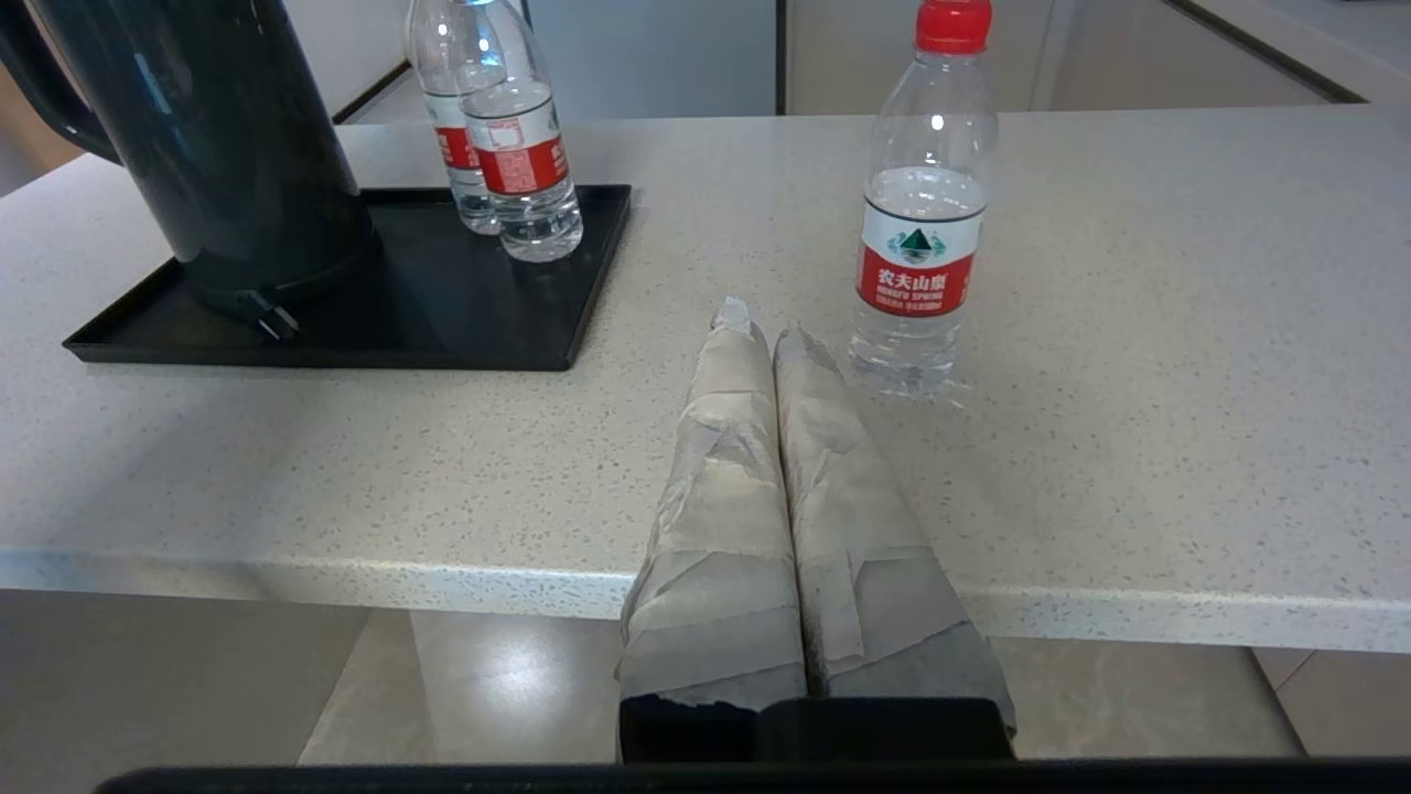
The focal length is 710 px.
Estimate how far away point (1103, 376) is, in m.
0.428
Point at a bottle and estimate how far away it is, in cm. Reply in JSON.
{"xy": [938, 125], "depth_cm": 32.3}
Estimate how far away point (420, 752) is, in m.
1.159
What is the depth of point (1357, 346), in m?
0.436
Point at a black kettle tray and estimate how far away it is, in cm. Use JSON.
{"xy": [453, 307], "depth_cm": 50.9}
